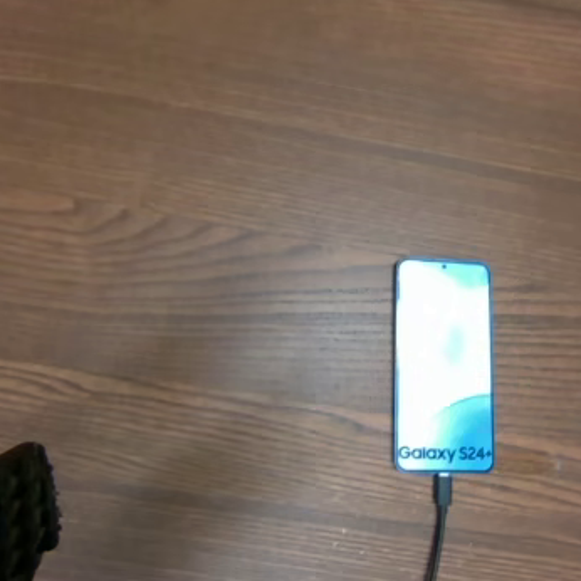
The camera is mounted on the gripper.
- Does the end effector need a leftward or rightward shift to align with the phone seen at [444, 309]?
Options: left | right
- right
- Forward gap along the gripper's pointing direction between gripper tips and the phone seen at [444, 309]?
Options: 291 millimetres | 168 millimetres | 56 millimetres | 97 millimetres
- 291 millimetres
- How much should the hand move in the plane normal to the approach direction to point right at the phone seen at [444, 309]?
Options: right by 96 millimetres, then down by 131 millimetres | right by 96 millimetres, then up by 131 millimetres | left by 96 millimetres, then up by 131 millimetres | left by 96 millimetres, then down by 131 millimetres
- right by 96 millimetres, then down by 131 millimetres
